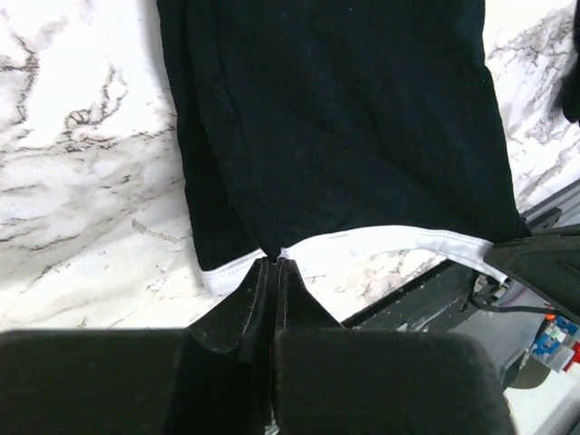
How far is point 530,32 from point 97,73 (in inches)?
12.24

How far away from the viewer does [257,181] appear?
171mm

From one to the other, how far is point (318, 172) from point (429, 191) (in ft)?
0.25

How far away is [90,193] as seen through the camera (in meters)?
0.14

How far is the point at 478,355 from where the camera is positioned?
0.03m

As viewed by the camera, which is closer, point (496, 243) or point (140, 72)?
point (140, 72)

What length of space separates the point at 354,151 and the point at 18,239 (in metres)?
0.16

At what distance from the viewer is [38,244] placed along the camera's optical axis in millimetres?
142

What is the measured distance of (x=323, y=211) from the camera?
0.652 feet

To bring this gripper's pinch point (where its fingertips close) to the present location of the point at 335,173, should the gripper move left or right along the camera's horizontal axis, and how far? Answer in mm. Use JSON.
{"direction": "right", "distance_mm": 30}

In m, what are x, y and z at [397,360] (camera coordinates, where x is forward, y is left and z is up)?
(0.032, -0.009, -0.013)

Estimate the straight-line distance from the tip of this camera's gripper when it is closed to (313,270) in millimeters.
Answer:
79

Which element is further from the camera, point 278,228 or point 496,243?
point 496,243

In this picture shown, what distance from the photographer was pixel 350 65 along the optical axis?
169 millimetres

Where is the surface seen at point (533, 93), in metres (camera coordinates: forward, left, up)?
(0.321, -0.219, 0.117)

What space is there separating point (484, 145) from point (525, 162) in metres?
0.22

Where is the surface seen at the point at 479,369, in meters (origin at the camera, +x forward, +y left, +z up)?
(0.032, -0.017, -0.013)

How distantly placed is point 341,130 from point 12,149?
140 mm

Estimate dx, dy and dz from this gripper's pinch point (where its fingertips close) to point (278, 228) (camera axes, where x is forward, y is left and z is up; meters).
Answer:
(0.035, 0.001, 0.015)

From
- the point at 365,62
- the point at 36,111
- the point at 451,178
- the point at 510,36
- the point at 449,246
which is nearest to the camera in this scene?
the point at 36,111

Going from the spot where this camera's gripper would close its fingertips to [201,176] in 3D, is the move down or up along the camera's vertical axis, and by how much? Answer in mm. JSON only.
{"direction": "up", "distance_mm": 40}

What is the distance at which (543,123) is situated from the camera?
361 millimetres

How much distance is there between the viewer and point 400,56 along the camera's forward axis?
178 millimetres

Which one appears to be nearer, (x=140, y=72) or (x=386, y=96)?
(x=140, y=72)

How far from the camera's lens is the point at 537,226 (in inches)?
18.48

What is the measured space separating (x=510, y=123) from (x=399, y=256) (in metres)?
0.16

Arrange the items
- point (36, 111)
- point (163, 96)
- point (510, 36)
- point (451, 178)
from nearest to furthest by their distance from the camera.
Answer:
point (36, 111), point (163, 96), point (451, 178), point (510, 36)
